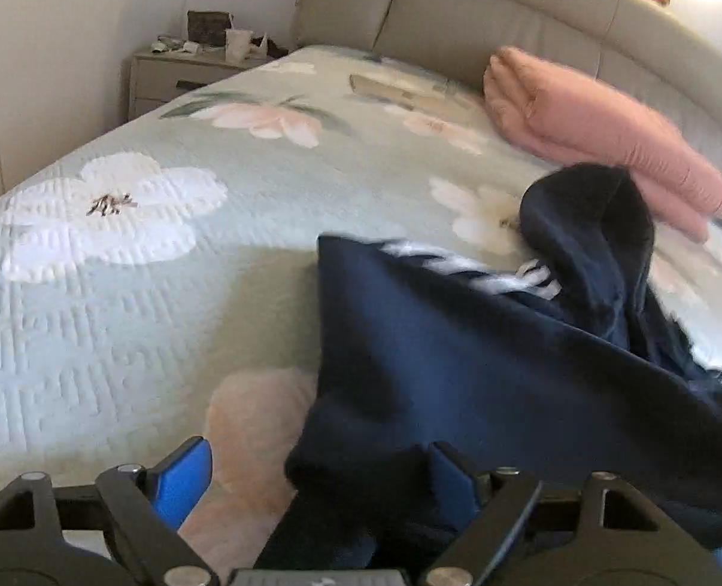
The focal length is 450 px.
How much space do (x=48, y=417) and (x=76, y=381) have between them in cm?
2.4

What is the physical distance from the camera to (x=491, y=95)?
103.6 cm

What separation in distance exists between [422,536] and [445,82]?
4.196 feet

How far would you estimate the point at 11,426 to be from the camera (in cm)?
15.0

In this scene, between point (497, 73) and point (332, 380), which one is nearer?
point (332, 380)

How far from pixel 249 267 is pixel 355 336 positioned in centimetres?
10.6

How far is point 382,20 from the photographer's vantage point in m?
1.176

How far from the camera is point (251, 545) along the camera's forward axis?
15.0 cm

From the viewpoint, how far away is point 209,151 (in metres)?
0.418

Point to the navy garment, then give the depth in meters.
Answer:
[491,369], 0.224 meters

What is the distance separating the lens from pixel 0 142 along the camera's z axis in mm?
806

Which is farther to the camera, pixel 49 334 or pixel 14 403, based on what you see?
pixel 49 334

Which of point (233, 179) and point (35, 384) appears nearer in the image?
point (35, 384)

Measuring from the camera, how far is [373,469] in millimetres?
152

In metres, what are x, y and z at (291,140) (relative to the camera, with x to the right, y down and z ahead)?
(-0.077, -0.178, 0.496)

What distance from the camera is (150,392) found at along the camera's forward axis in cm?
19.1

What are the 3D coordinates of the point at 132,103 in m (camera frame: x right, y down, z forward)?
(-0.746, -0.658, 1.267)

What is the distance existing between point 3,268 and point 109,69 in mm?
1279
